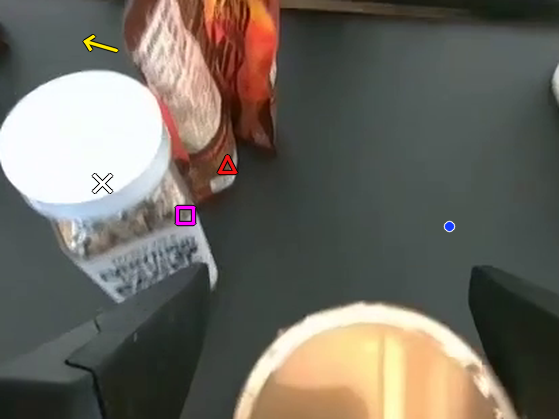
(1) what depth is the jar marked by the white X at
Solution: 0.120 m
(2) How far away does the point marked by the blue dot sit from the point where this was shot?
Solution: 0.230 m
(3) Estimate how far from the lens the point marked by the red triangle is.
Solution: 0.225 m
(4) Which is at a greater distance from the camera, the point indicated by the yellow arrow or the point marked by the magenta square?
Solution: The point indicated by the yellow arrow
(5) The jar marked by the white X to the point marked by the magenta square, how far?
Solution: 0.035 m
